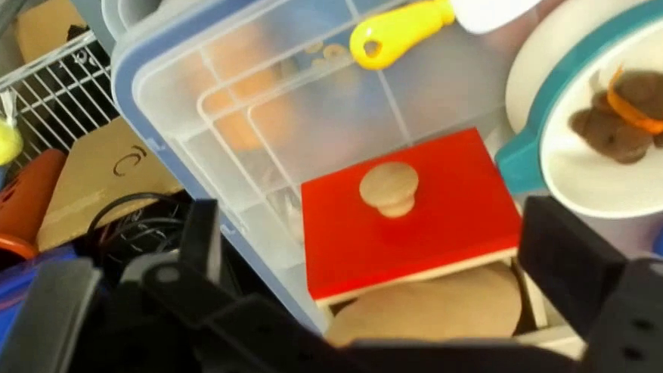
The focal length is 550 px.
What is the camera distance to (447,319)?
0.277 meters

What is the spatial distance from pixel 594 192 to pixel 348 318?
0.548 ft

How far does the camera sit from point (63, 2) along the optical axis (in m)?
1.023

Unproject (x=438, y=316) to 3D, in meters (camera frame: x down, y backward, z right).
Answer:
(0.062, -0.276, 0.050)

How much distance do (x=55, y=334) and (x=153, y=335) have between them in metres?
0.018

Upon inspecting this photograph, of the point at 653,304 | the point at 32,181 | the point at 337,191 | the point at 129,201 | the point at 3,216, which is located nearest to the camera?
the point at 653,304

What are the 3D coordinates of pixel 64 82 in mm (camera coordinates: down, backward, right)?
(-136, -691, -350)

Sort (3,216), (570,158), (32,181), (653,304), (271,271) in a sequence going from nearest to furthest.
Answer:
1. (653,304)
2. (570,158)
3. (271,271)
4. (3,216)
5. (32,181)

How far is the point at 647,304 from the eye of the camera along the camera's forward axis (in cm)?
9.9

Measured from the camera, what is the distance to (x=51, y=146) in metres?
0.745

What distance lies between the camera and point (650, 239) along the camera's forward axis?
0.449 metres

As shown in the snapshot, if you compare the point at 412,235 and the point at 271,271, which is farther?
the point at 271,271

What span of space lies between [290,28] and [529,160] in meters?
0.145

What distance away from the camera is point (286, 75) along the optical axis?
319mm

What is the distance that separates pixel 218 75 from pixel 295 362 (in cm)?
25.6

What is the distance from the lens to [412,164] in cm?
31.6

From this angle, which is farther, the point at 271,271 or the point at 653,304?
the point at 271,271

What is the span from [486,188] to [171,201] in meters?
0.349

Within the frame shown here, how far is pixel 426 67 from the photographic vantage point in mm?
327

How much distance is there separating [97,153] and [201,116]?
40.6 centimetres

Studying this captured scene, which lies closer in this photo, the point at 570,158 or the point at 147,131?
the point at 147,131

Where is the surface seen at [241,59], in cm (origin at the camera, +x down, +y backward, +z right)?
(-7.2, -30.9, -5.1)

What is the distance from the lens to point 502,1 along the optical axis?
299 millimetres
